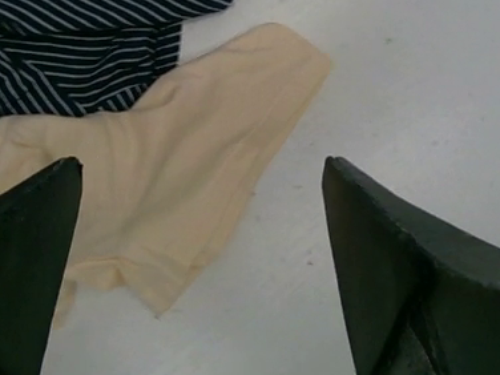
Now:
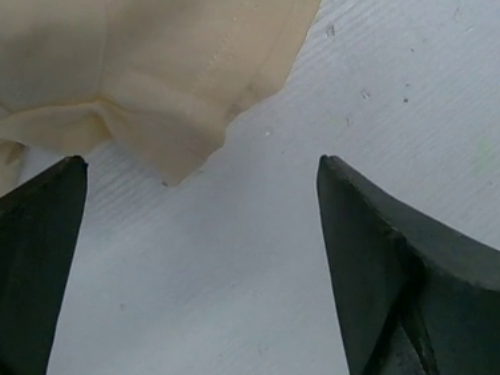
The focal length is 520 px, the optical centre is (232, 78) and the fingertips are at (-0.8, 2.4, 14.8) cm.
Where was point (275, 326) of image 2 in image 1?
out of view
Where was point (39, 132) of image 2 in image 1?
[85, 275]
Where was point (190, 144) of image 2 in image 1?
[169, 286]
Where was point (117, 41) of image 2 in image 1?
[129, 225]
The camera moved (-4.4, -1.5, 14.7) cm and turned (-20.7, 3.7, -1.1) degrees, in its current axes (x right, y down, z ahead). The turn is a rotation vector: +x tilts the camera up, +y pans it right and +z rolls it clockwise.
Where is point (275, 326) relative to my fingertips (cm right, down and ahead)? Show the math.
Match in image 1: out of view, so can't triangulate
Depth by eye ≈ 22.5 cm
Right of the camera = (x − centre x) × depth ÷ focal length = (275 − 232) × 22.5 ÷ 520 = 1.9 cm
Down from the camera = (y − centre y) × depth ÷ focal length = (326 − 78) × 22.5 ÷ 520 = 10.7 cm
From the fingertips = (right, down, depth) − fingertips = (1.9, 10.7, 22.5) − (-0.8, 2.4, 14.8) = (2.7, 8.3, 7.7) cm
Between the fingers? no
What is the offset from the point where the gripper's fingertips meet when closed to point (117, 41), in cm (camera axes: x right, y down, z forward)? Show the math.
Match in image 1: (129, 225)
Lens distortion: small
Corrected for the turn = (129, 225) rotated by (20.7, -3.7, 1.1) degrees = (96, 32)
Parallax in x = 96 − 117 = -21 px
Pixels from centre = 96 − 232 = -136 px
Depth = (focal length × move right − pixels from centre × move ahead) ÷ parallax = (520 × (-4.4) − (-136) × 14.7) ÷ (-21) = (-2288 − (-1999.2)) ÷ (-21) = -288.8 ÷ (-21) = 13.8 cm
Right of the camera = (x − centre x) × depth ÷ focal length = (117 − 232) × 13.8 ÷ 520 = -3.1 cm
Down from the camera = (y − centre y) × depth ÷ focal length = (41 − 78) × 13.8 ÷ 520 = -1.0 cm
From the fingertips = (right, down, depth) − fingertips = (-3.1, -1.0, 13.8) − (-0.8, 2.4, 14.8) = (-2.3, -3.4, -1.0) cm
Between the fingers? no
